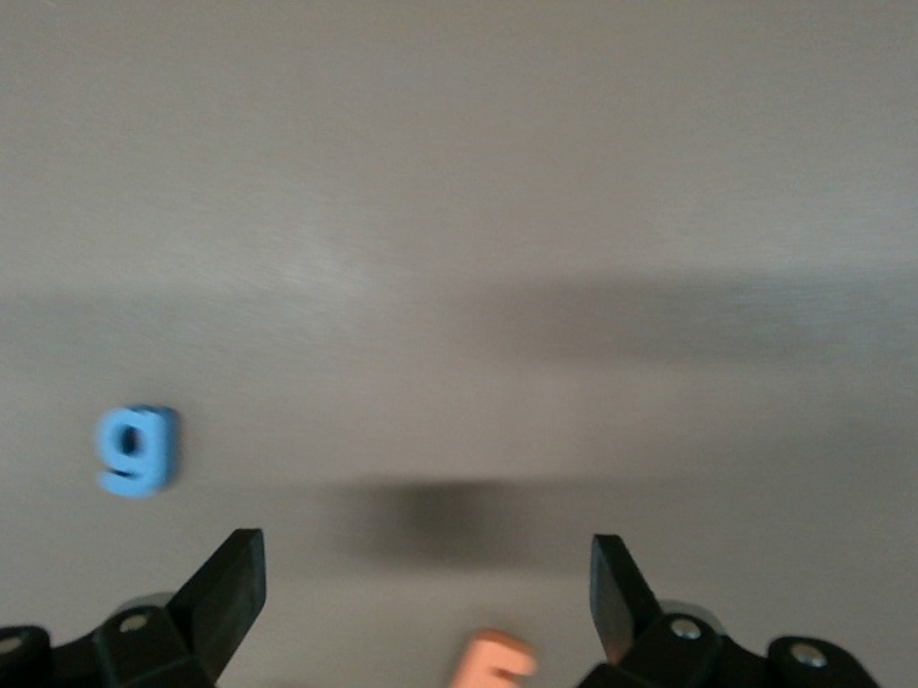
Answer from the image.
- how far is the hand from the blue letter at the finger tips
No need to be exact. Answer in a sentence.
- The gap from the gripper tips to the blue letter is around 13 cm.
